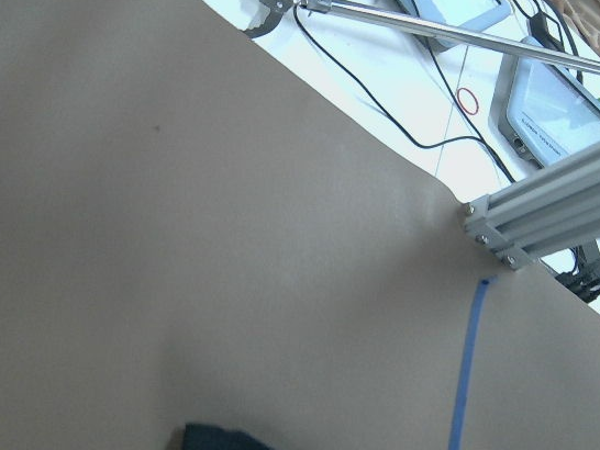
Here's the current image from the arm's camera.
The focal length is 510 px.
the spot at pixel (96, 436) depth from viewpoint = 24 cm
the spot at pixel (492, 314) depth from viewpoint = 42 cm
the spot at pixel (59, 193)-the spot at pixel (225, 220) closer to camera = the spot at pixel (59, 193)
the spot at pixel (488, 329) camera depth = 41 cm
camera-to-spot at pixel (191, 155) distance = 33 cm
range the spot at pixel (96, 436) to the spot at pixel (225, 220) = 14 cm
